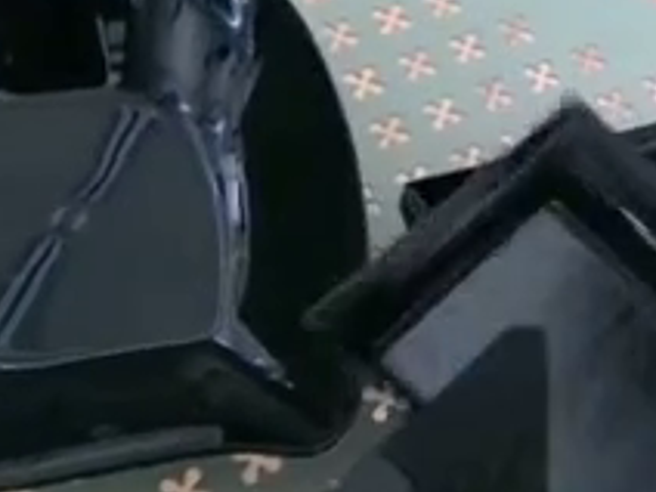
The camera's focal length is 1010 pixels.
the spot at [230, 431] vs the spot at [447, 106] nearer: the spot at [230, 431]
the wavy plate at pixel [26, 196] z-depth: 168 mm
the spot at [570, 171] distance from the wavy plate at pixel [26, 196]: 85 mm
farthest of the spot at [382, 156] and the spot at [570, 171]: the spot at [382, 156]
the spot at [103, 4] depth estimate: 174 mm
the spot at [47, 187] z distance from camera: 169 mm
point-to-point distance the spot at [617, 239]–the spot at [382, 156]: 49 mm
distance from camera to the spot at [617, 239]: 160 mm
